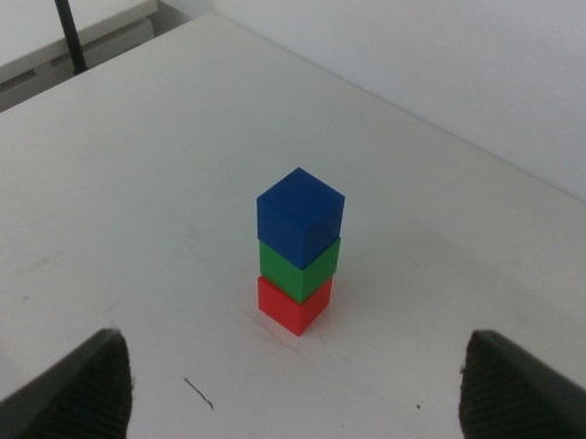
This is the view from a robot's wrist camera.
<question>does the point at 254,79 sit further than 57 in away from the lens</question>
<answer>No.</answer>
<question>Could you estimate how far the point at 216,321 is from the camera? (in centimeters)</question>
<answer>Around 52.5 cm.</answer>
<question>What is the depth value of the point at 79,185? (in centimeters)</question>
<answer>Around 63.4 cm.</answer>
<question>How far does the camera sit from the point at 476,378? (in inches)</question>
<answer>Around 4.5 in.</answer>
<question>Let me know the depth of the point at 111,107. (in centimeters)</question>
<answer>Around 72.2 cm.</answer>
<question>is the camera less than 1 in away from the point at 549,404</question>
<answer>No.</answer>
